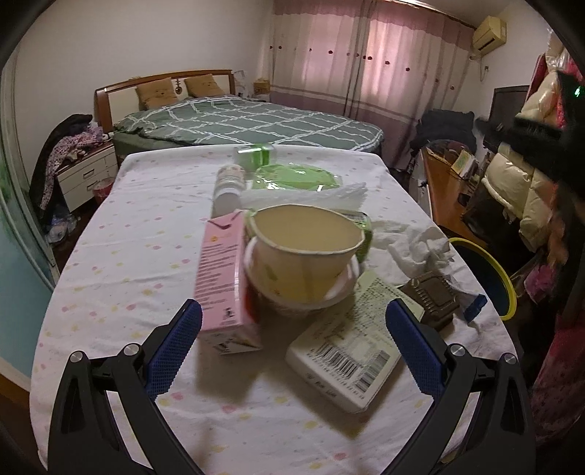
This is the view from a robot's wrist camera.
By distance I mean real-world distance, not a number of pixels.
Prompt: Based on this photo, what's the distance between the spot at <452, 107> and the spot at <146, 321>? Round it.
Response: Around 351 cm

Prompt: Okay, the spot at <452, 107> versus the spot at <213, 151>: which one's closer to the camera?
Response: The spot at <213, 151>

Prompt: What depth does the camera see the spot at <249, 201> at? Round it.
Response: Around 25 cm

Prompt: Judging from the image, how far is the spot at <216, 302> from the spot at <213, 151>? Round it.
Response: Around 39 cm

